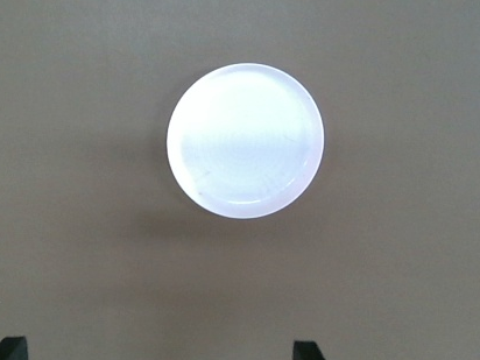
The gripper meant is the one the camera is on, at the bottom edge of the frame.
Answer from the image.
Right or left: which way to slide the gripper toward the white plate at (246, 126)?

right

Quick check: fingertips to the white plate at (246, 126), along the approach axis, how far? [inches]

approximately 15.4 inches

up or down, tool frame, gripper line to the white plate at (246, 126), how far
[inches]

3.5 inches up

